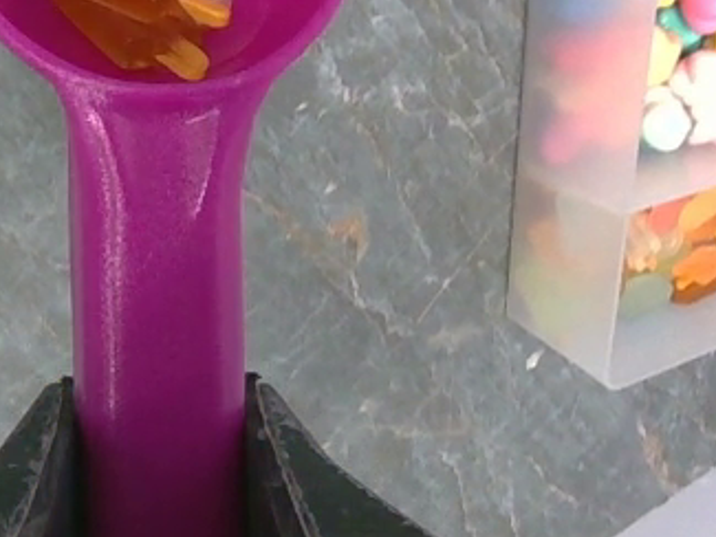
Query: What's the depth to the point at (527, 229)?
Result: Estimated at 38.4 cm.
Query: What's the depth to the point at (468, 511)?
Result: Estimated at 45.7 cm.
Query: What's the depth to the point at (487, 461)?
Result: Estimated at 44.9 cm.
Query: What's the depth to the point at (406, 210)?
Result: Estimated at 36.2 cm.
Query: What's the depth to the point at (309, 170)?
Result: Estimated at 33.2 cm.
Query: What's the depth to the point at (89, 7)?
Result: Estimated at 13.2 cm.
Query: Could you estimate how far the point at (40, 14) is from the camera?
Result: Maybe 12.6 cm.
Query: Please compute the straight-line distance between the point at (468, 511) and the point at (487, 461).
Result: approx 2.8 cm
